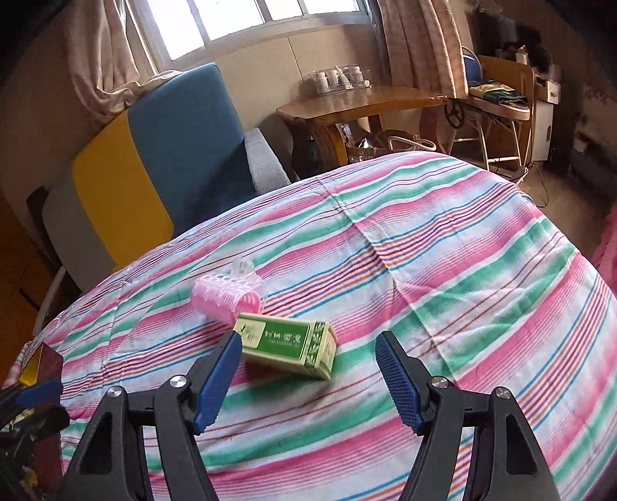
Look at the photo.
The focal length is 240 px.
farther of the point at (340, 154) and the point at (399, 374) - The point at (340, 154).
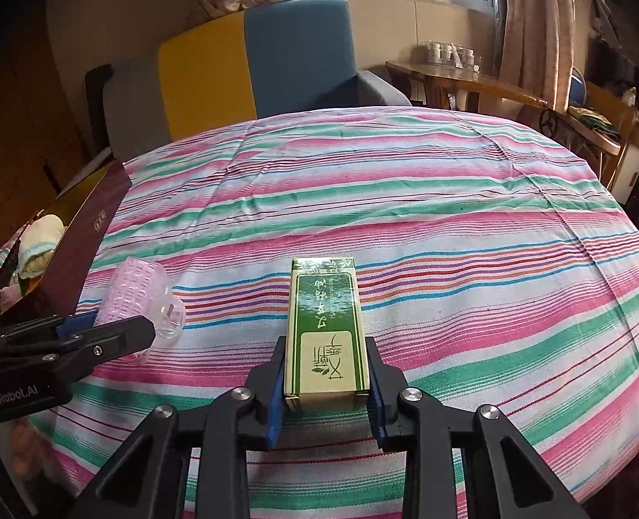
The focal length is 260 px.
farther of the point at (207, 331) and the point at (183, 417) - The point at (207, 331).
